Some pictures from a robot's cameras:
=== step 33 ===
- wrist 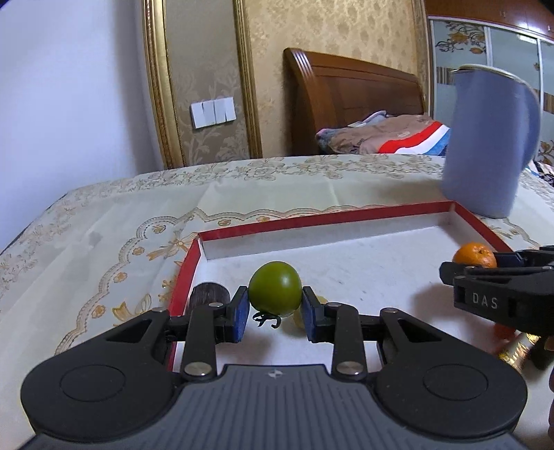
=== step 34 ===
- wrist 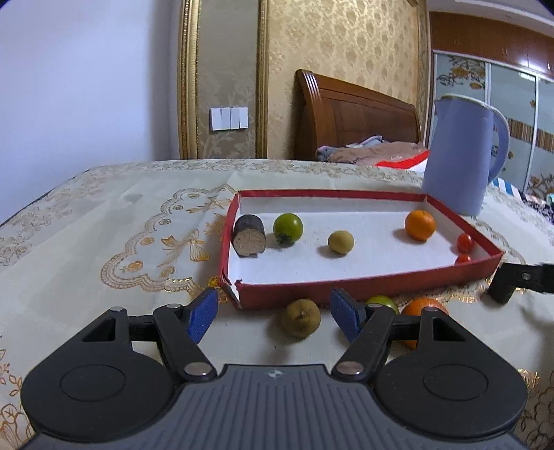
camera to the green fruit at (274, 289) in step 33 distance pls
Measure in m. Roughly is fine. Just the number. 0.14
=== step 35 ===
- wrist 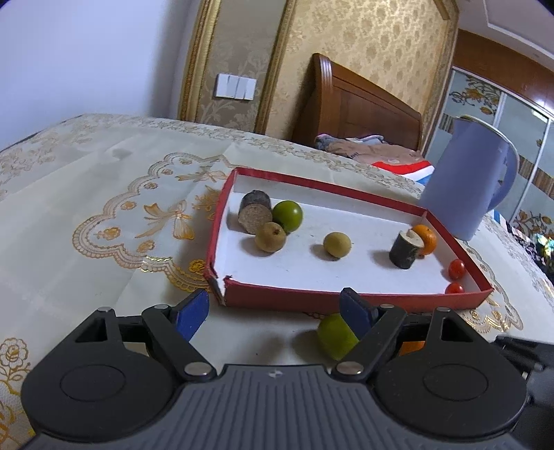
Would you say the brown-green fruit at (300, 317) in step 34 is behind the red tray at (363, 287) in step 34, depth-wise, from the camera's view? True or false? false
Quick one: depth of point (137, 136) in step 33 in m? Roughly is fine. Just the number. 0.77
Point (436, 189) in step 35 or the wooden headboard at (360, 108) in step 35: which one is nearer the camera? point (436, 189) in step 35
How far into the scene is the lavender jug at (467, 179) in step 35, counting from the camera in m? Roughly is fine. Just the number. 0.38
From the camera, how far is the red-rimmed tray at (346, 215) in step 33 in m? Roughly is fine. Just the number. 0.27
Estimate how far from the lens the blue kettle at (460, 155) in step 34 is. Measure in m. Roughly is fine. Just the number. 0.38
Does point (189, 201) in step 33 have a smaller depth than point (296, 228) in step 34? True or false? false
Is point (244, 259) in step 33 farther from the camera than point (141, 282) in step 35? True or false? true
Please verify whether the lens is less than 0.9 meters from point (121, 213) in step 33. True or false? true
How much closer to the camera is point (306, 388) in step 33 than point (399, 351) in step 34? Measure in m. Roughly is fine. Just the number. 0.10
